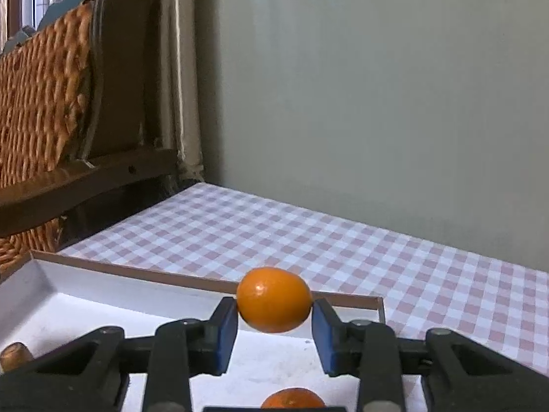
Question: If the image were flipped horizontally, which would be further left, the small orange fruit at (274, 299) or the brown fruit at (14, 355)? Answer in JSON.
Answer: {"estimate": "the small orange fruit"}

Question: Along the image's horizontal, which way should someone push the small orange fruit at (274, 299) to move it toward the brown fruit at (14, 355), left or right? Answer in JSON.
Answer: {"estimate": "left"}

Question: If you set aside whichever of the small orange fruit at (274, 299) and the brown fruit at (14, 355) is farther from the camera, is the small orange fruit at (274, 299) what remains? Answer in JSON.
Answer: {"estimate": "yes"}

